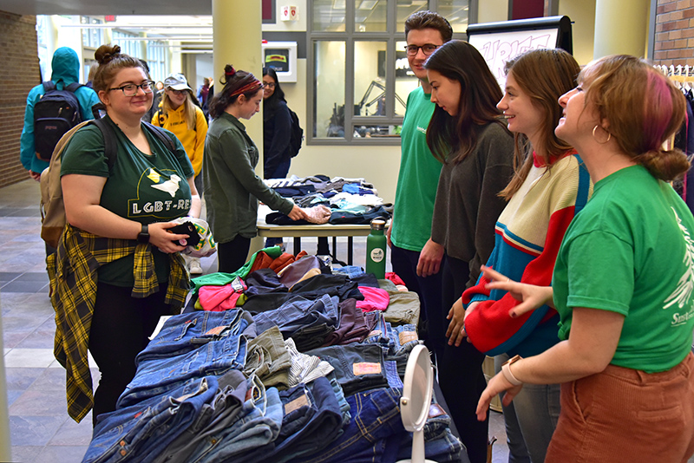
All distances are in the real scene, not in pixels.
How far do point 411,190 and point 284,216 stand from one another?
121 centimetres

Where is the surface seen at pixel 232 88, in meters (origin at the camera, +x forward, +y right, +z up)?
(3.38, -0.61, 0.77)

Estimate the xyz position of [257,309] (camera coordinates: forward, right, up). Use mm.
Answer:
(2223, -316, -276)

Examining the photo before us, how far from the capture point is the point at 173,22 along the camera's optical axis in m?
18.2

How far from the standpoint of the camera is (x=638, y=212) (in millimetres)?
1160

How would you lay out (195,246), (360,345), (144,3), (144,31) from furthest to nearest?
(144,31)
(144,3)
(195,246)
(360,345)

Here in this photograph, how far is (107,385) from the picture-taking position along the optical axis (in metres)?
2.34

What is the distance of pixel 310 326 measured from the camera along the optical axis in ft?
6.32

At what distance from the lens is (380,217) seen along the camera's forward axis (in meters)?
3.63

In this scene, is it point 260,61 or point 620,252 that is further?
point 260,61

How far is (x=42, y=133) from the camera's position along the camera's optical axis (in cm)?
480

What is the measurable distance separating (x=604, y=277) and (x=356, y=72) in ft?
24.8

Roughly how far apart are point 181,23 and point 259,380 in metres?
16.6

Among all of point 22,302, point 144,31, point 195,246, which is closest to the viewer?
point 195,246

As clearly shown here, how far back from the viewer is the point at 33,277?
5438 mm

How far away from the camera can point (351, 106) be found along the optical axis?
329 inches

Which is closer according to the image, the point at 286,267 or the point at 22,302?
the point at 286,267

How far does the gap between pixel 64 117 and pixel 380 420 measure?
14.2ft

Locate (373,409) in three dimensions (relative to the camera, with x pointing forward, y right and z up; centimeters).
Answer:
(149, 6, -42)

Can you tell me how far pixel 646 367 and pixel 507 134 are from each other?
0.95 meters

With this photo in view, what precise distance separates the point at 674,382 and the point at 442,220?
1.10 m

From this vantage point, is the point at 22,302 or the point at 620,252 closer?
the point at 620,252

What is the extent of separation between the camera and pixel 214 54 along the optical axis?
4887mm
